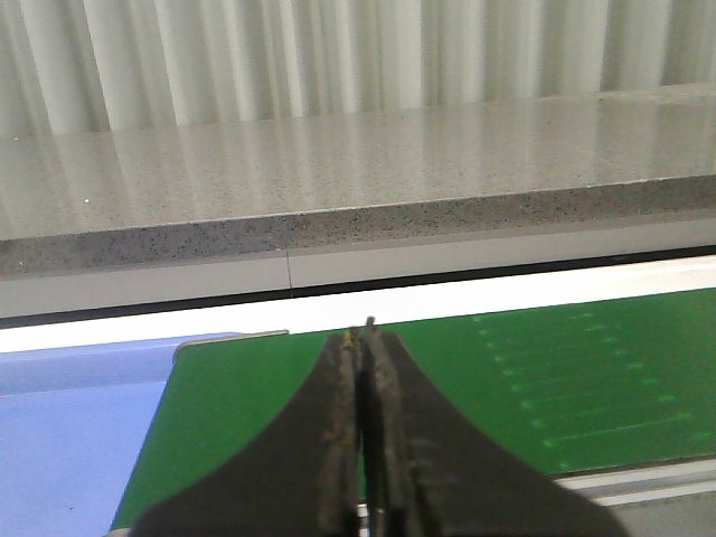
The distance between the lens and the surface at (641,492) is 26.2 cm.
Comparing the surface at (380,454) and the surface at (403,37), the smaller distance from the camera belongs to the surface at (380,454).
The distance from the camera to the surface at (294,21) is 99.7 cm.
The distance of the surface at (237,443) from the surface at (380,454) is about 22.9 cm.
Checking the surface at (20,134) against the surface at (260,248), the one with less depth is the surface at (260,248).
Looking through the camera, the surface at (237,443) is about 29.1 cm away.
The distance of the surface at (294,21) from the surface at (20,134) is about 56.6 cm.
